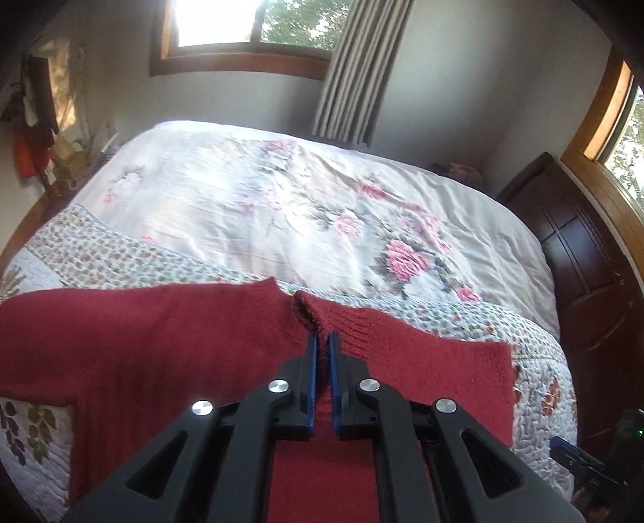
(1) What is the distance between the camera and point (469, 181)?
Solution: The camera sees point (469, 181) at a depth of 1.352 m.
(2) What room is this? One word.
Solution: Bedroom
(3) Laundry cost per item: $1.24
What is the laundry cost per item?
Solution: The laundry cost is $1.24 per item.
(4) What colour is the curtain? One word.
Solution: Grey
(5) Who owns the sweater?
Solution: The photo can't tell me who owns it.
